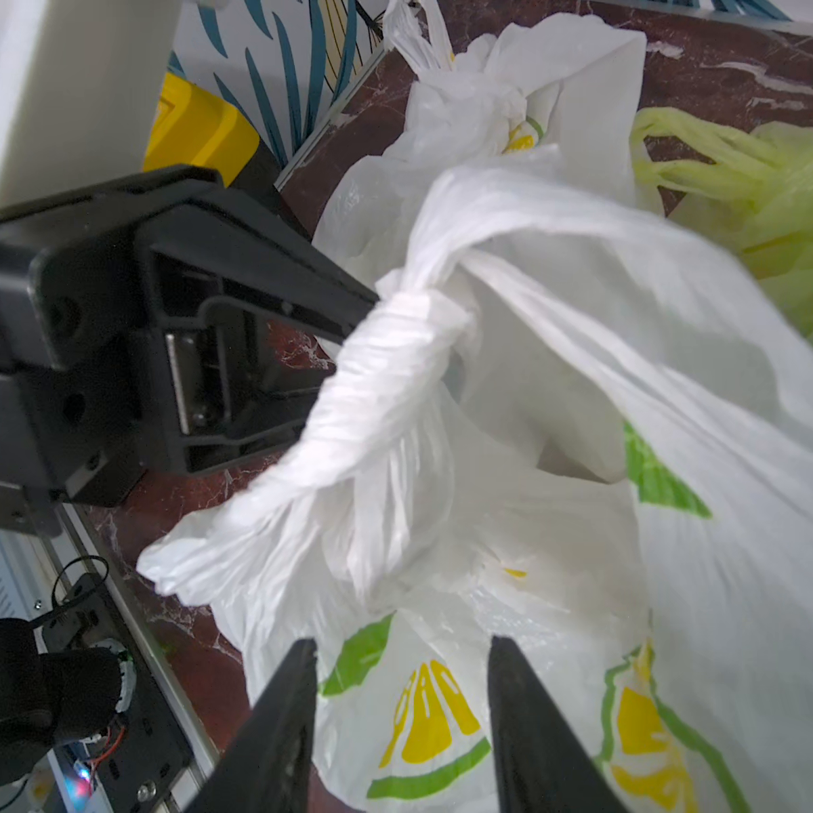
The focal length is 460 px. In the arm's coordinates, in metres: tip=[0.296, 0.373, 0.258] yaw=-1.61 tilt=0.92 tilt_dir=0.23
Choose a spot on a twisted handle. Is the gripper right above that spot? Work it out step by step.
Twisted handle: at (393, 366)
Spot straight below the gripper: (519, 628)
Error right in the image ~ 0.006 m, ignoring height (the point only appears left of the landing spot because of the viewpoint)
Error up in the image ~ 0.051 m
Image right, in the arm's axes = (cos(yaw), sin(yaw)) = (cos(-1.61), sin(-1.61)) = (-0.039, -0.999)
Image up, in the arm's axes = (-sin(yaw), cos(yaw)) = (0.999, -0.039)
Move = error right * image right + error up * image up = 0.006 * (-0.039, -0.999) + 0.051 * (0.999, -0.039) = (0.051, -0.008) m
Target = tip + move = (0.296, 0.373) + (0.051, -0.008) = (0.347, 0.365) m
Distance to move = sqrt(0.051**2 + (-0.008)**2) = 0.052 m
Lined up (within 0.02 m)? 0.052 >= 0.02, so no
